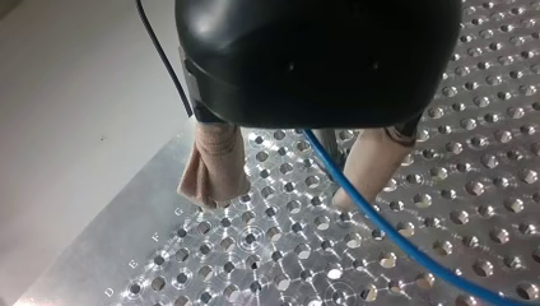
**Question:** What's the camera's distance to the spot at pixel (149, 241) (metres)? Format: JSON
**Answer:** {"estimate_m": 0.239}

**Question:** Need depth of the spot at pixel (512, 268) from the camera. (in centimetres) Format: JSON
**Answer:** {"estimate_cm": 18.6}

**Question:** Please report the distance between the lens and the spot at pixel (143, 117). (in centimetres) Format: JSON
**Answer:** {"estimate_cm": 129.0}

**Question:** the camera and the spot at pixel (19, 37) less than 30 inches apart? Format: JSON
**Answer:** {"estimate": false}

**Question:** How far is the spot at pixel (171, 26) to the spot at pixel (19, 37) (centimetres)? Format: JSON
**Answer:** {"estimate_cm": 79.3}

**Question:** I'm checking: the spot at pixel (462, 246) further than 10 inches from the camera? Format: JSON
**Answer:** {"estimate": false}

